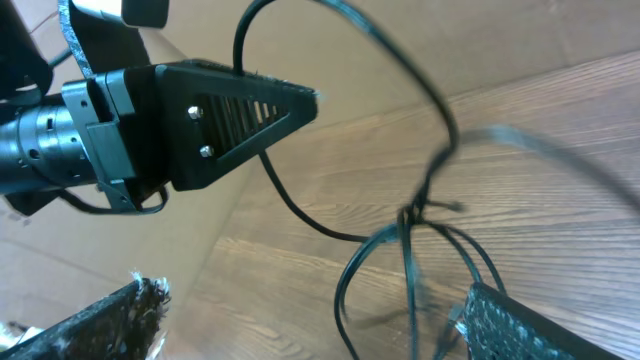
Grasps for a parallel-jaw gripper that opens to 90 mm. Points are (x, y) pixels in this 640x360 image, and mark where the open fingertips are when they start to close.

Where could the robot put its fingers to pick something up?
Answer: [[346, 261], [371, 277]]

